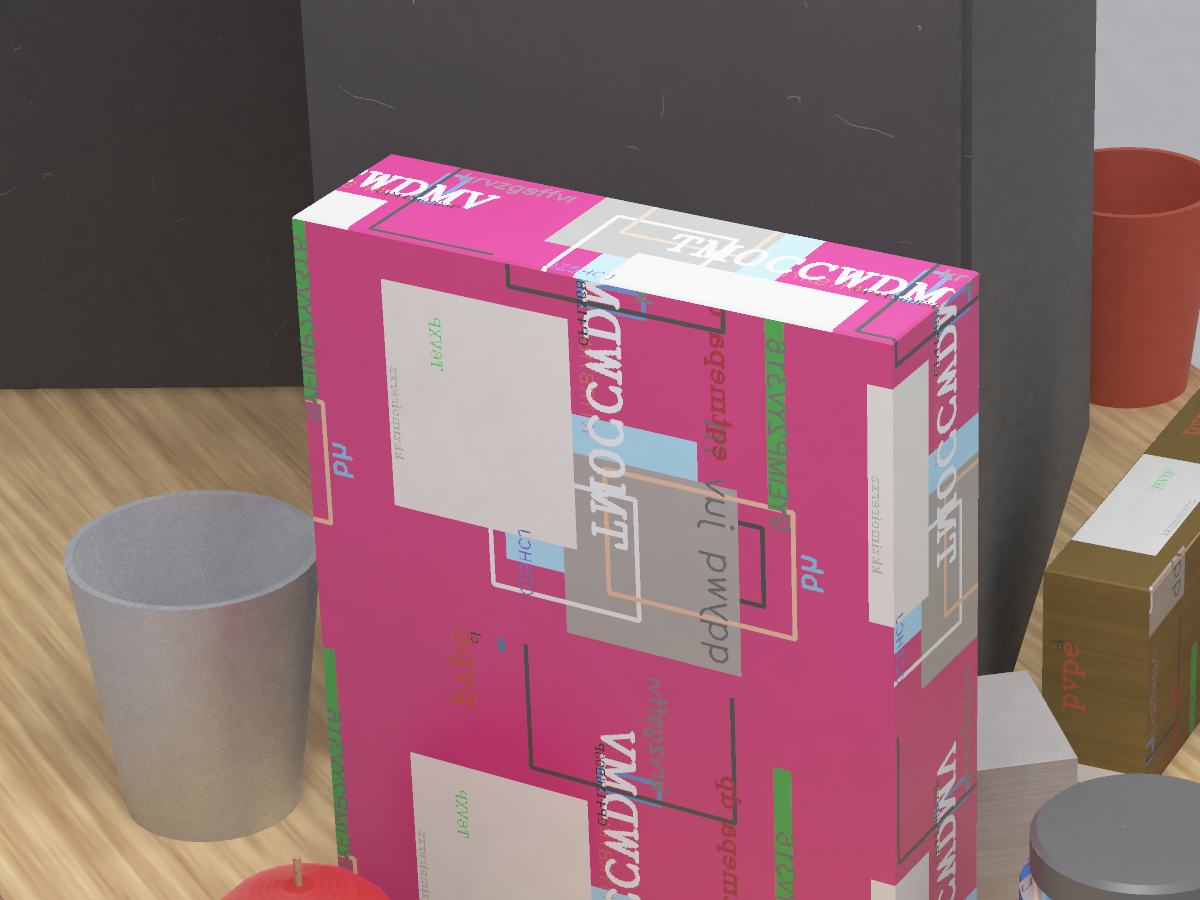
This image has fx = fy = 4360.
- real distance the spot at pixel (243, 474) to the cup at (1143, 275): 0.38 m
- the cup at (1143, 275) distance from viewpoint: 1.78 m
- the spot at pixel (212, 54) depth estimate: 1.79 m
